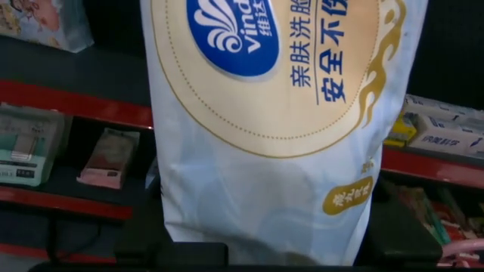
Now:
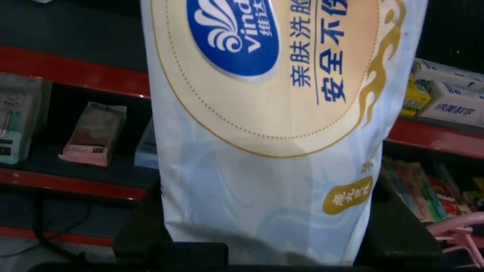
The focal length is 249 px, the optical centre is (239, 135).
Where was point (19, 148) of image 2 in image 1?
[42, 171]
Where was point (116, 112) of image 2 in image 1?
[130, 138]
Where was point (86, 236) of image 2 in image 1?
[95, 257]
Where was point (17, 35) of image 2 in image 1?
[54, 78]
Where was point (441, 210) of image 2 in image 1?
[445, 236]
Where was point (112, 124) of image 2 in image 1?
[126, 149]
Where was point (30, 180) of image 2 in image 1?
[49, 202]
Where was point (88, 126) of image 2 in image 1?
[104, 151]
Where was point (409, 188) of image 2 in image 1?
[412, 213]
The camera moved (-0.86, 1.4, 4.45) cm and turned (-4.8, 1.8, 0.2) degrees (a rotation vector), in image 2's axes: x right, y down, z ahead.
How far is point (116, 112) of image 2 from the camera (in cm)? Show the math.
Match in image 1: (130, 138)
Lens distortion: small
With the camera's turn undone = (130, 138) rotated by (4.8, -1.8, -0.2) degrees = (120, 117)
Disparity in y = 117 - 112 = 5 px, too small to triangulate
Depth by eye ≈ 76.8 cm
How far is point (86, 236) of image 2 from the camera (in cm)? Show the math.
Match in image 1: (95, 257)
Lens distortion: small
With the camera's turn undone = (95, 257) rotated by (4.8, -1.8, -0.2) degrees = (90, 235)
Disparity in x = 90 - 86 = 4 px, too small to triangulate
Depth by eye ≈ 96.9 cm
